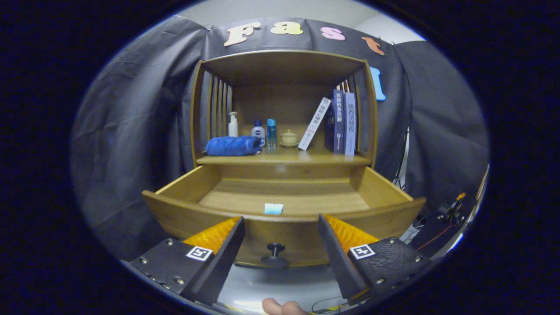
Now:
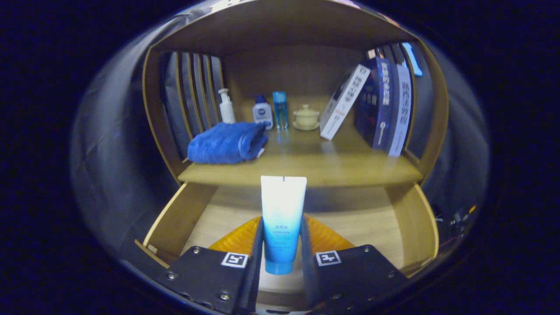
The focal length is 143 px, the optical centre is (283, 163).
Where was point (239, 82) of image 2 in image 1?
[243, 110]
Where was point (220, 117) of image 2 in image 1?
[227, 133]
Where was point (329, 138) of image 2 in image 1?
[304, 149]
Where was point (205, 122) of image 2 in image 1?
[218, 133]
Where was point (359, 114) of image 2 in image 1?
[327, 135]
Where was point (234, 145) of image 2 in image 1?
[243, 142]
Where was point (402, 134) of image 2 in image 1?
[352, 139]
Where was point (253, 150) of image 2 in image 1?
[255, 147]
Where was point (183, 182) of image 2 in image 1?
[200, 164]
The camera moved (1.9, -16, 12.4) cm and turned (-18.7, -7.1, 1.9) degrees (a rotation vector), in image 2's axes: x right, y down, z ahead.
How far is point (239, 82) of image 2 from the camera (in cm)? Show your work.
In image 1: (243, 110)
Lens distortion: too large to triangulate
Estimated depth ≈ 41.0 cm
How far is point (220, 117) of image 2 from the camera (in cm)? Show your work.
In image 1: (227, 133)
Lens distortion: too large to triangulate
Estimated depth ≈ 41.3 cm
